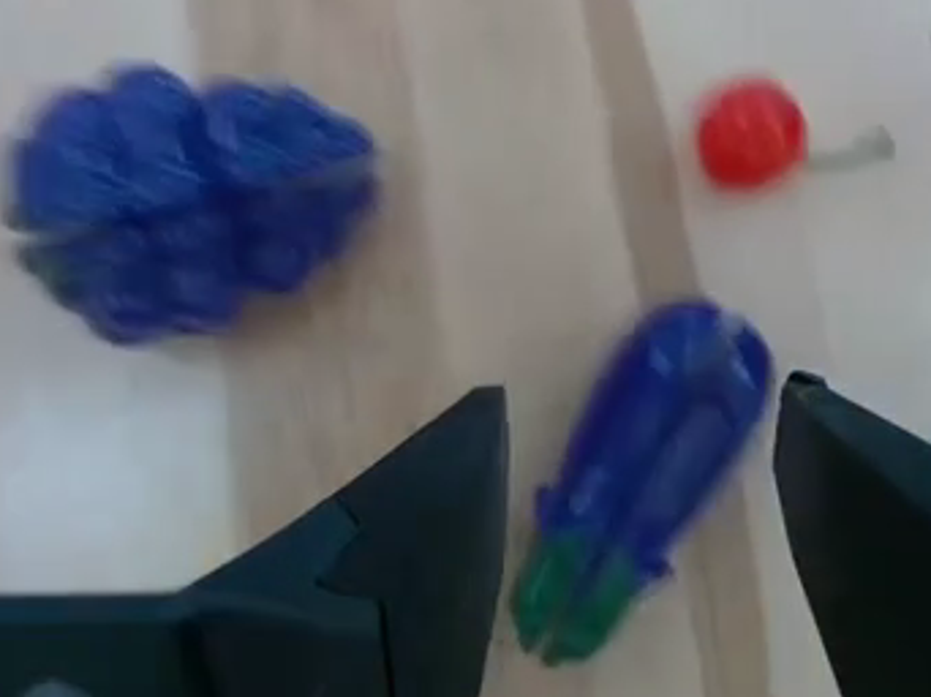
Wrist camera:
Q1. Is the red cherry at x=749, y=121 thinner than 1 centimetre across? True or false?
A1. false

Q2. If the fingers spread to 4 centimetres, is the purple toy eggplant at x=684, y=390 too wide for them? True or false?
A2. false

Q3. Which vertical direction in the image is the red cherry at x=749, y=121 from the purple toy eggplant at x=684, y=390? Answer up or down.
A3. up

